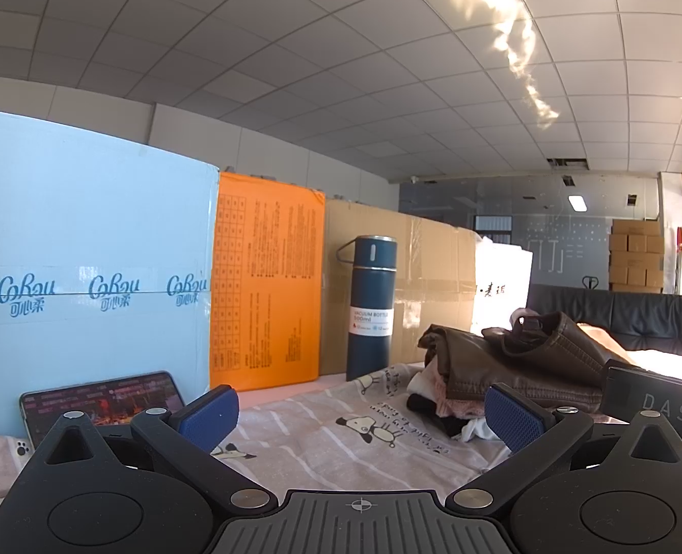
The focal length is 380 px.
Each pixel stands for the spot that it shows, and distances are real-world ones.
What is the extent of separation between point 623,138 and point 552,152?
1.017 metres

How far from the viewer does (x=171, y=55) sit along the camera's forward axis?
2.528 m

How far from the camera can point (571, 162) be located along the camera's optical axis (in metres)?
4.139

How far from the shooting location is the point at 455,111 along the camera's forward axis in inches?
135.13

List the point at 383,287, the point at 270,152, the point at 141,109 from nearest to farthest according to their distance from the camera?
the point at 383,287 → the point at 141,109 → the point at 270,152

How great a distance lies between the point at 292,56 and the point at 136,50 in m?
1.304

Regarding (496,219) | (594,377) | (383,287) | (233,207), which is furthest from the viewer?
(496,219)

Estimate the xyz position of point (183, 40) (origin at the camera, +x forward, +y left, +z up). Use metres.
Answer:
(2.336, 1.234, 1.817)

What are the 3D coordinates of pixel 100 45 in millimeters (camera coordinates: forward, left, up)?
(2151, 1931, 1852)

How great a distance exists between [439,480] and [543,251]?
18.422 feet

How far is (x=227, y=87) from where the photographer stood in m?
3.199

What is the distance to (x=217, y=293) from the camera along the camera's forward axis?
0.448m

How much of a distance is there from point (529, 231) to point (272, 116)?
3.920m

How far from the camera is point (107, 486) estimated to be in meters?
0.056

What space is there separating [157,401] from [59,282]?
0.135 m

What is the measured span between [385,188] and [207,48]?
4.077 metres

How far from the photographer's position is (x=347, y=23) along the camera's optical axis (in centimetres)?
218.7

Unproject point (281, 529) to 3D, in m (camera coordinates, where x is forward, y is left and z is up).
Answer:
(0.051, 0.010, -0.040)

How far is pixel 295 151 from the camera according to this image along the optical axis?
4.844 meters

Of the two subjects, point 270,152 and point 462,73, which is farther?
point 270,152

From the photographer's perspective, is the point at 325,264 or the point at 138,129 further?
the point at 138,129

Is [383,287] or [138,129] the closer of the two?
[383,287]

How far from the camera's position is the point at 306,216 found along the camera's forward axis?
527mm
